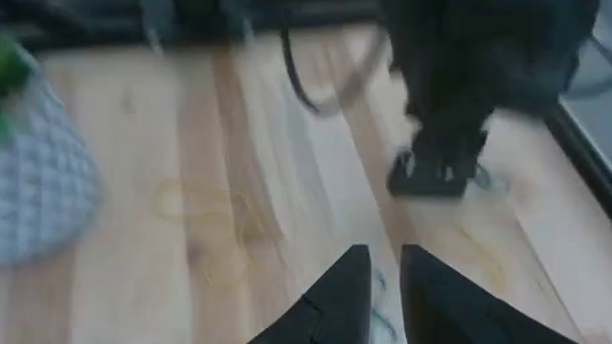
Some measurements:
Do we move right or left to line up with the patterned white pot at column 4, row 192? Tell me briefly.
=> Left, no doubt.
If we only count the gripper's forward direction, how far is the patterned white pot at column 4, row 192 from the fingertips? Answer in a sentence.
=> I'd say 174 millimeters.
